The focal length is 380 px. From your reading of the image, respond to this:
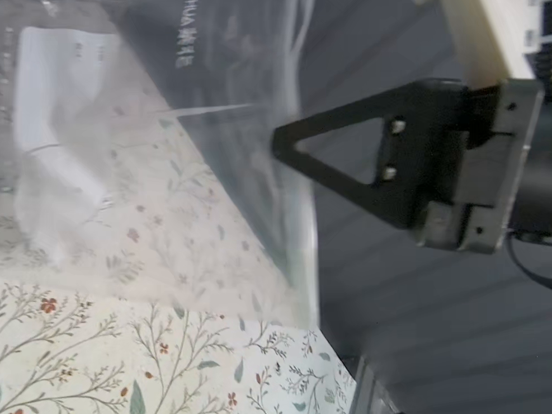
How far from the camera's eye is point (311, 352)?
0.578 meters

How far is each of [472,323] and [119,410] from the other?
0.509m

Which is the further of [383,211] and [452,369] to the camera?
[452,369]

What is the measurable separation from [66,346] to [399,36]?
505 millimetres

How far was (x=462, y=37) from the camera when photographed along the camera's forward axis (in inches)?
8.21

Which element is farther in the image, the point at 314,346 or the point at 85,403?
the point at 314,346

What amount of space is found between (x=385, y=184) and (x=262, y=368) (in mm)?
352

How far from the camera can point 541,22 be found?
0.202 m

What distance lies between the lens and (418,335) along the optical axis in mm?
640

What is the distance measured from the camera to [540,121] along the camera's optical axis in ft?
0.639

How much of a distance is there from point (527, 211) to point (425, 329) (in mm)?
484

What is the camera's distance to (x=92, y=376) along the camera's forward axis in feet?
1.002

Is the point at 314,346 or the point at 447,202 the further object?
the point at 314,346

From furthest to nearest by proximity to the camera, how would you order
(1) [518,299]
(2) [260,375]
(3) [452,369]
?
(3) [452,369]
(1) [518,299]
(2) [260,375]

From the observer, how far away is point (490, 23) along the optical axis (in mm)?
189

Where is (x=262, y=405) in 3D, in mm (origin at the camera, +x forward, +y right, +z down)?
(452, -19, 226)

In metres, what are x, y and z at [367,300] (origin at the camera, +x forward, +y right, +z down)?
(0.650, 0.141, 0.144)

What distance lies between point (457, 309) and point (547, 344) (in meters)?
0.108

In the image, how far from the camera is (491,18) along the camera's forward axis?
7.39 inches

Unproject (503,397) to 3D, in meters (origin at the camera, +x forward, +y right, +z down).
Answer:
(0.626, 0.327, 0.267)

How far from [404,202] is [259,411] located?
0.345 meters

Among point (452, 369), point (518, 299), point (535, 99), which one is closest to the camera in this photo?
point (535, 99)

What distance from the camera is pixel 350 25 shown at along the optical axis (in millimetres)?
532
